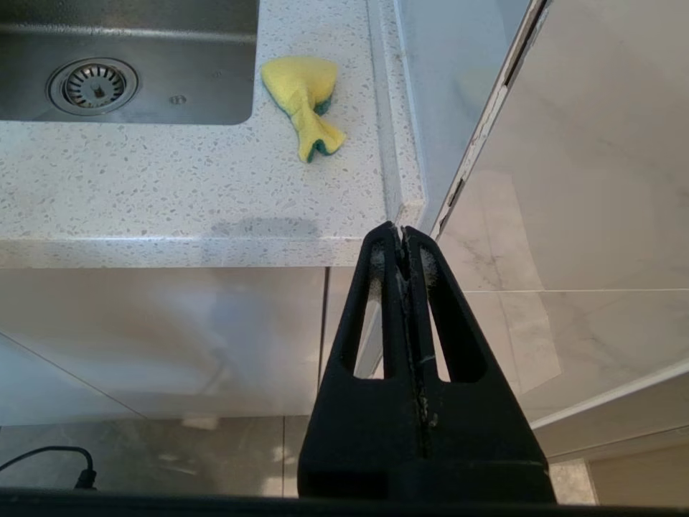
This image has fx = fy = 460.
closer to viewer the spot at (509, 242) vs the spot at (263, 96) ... The spot at (509, 242)
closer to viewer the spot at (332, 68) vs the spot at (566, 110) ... The spot at (566, 110)
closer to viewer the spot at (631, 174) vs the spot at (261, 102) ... The spot at (631, 174)
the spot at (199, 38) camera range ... 27.8 inches
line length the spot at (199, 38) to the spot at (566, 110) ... 26.4 inches
